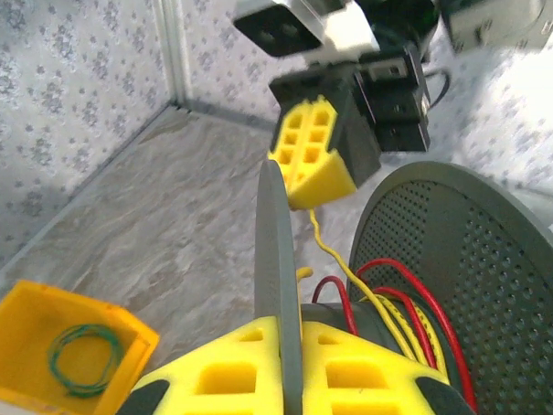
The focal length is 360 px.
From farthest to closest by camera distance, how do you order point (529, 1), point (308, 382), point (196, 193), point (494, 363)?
1. point (196, 193)
2. point (529, 1)
3. point (494, 363)
4. point (308, 382)

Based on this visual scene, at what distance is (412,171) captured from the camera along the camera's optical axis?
17.1 cm

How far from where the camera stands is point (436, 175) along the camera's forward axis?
152mm

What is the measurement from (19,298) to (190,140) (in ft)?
1.437

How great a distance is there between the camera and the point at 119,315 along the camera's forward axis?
0.433 meters

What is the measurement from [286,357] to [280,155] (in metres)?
0.167

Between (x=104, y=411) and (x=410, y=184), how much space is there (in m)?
0.409

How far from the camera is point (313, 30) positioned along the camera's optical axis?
0.195m

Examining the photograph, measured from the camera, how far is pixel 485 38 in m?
0.237

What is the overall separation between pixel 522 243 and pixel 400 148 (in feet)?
0.457

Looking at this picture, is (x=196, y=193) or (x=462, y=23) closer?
(x=462, y=23)

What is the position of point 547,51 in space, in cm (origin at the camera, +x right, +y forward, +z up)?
(44.7, 57.4, 25.7)

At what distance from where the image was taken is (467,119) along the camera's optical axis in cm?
69.9

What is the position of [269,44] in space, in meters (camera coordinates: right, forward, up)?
(-0.004, 0.215, 0.098)

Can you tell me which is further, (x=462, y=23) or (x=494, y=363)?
(x=462, y=23)

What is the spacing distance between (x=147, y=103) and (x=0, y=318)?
527mm

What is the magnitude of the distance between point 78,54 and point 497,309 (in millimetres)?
675

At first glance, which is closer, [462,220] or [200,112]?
[462,220]

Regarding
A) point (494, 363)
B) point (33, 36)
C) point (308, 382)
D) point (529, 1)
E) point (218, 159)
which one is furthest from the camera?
point (218, 159)

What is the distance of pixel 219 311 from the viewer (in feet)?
1.715

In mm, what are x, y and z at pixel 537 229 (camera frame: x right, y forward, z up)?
(76, 101, -6)

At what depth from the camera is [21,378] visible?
1.438ft

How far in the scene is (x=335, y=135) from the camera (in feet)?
0.653
